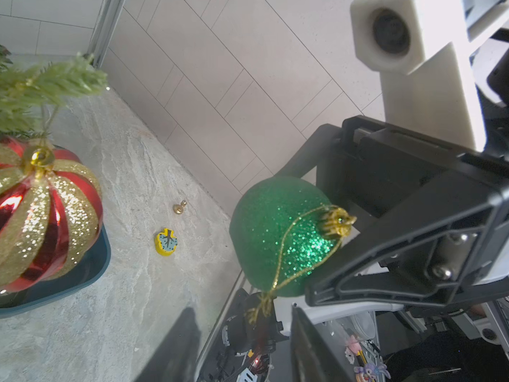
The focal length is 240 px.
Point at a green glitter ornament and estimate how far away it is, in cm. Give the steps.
Position in the image: (285, 214)
Endpoints: (247, 278), (316, 187)
Size in the image = √((316 − 247)² + (278 − 187)²) = 114 px
Physical size ≈ 5.5 cm
Depth = focal length × physical size ÷ size in the image = 240 × 5.5 ÷ 114 = 11.6 cm
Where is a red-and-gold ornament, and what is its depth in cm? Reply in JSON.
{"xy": [6, 213], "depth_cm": 9.9}
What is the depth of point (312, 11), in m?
0.514
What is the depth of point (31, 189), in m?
0.106
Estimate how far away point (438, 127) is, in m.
0.129
